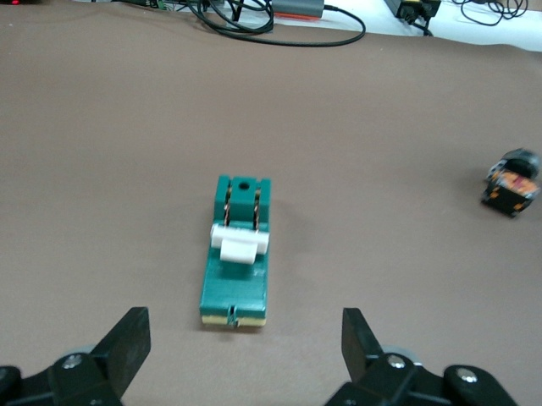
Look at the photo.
[request] How much does the white slider measure along its longest side? A rough figure will do.
[reply] About 0.04 m.
